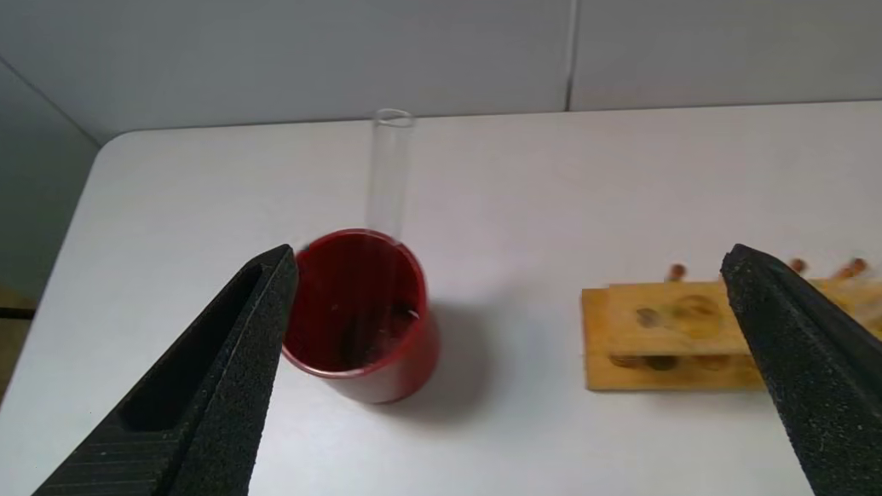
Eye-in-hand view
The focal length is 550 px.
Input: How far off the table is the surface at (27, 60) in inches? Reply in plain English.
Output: Its height is 3.4 inches.
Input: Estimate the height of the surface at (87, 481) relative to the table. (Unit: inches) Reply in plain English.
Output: It's 11.0 inches up.
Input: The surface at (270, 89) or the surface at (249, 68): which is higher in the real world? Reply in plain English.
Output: The surface at (249, 68) is higher.
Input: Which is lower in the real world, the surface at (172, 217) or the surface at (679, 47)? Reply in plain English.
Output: It's the surface at (172, 217).
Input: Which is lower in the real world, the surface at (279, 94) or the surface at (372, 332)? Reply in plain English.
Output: The surface at (372, 332) is lower.
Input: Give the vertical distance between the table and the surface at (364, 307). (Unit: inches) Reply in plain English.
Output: It's 0.8 inches up.
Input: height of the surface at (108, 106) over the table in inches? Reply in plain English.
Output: It's 1.3 inches up.
